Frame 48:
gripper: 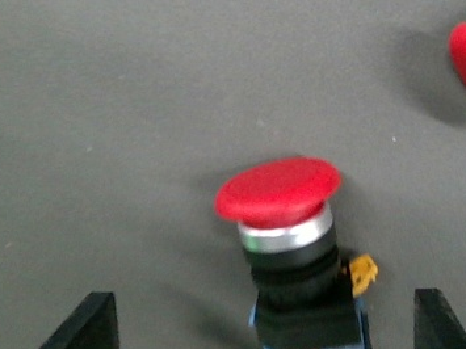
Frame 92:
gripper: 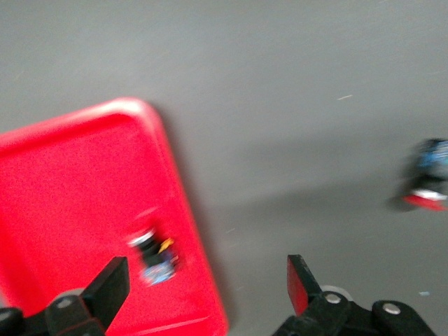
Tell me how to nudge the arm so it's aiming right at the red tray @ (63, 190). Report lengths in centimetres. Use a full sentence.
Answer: Getting the TCP in line with the red tray @ (63, 190) takes 19.4cm left and 2.3cm up.
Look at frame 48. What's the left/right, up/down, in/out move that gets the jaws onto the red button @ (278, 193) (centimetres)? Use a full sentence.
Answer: The end effector reaches the red button @ (278, 193) with its fingertips after moving 0.5cm right, 4.6cm up and 1.6cm back.
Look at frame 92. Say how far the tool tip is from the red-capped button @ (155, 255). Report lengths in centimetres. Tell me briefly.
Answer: Straight-line range from the fingertips to the red-capped button @ (155, 255): 19.9cm.
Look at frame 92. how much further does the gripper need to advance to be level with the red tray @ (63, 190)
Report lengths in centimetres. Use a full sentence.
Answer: The forward offset of the red tray @ (63, 190) from the gripper's fingertips along the tool axis is 17.6cm.
